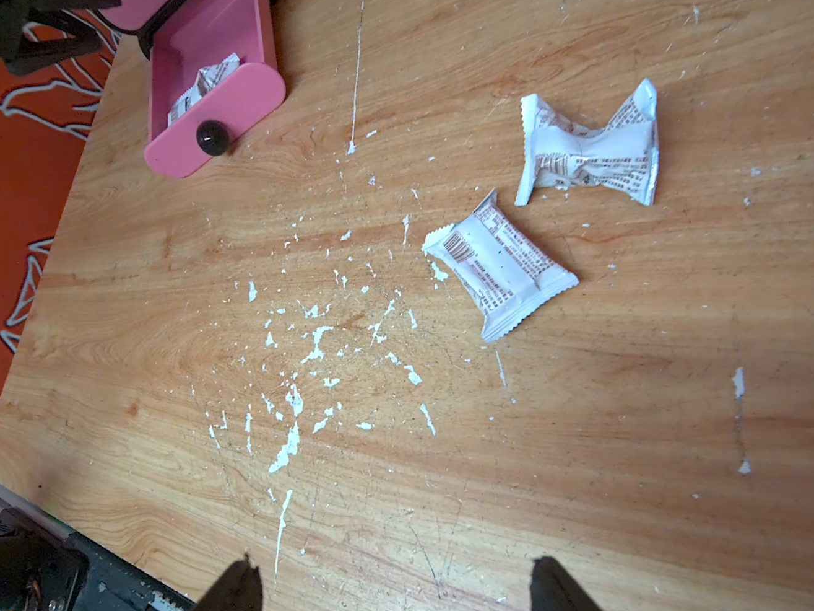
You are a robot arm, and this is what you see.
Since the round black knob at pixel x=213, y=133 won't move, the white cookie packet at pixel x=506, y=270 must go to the left in the image to meet it.
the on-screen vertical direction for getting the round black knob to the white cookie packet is down
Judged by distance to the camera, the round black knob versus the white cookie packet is farther.
